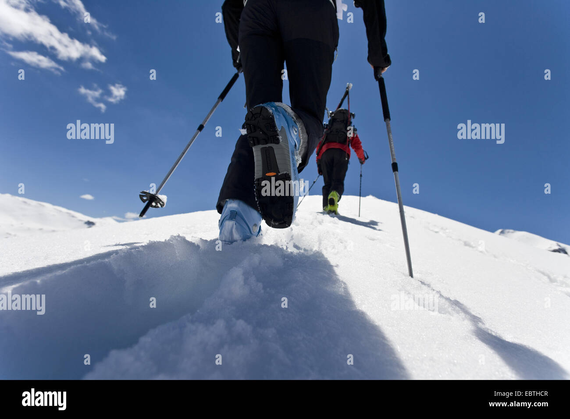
Of the two, the black ski pole shaft at (x=395, y=169) and the skier at (x=337, y=157), the one nearest the camera is the black ski pole shaft.
The length of the skier at (x=337, y=157) is about 147 cm.
In real life, the black ski pole shaft at (x=395, y=169) is about 130 cm long.
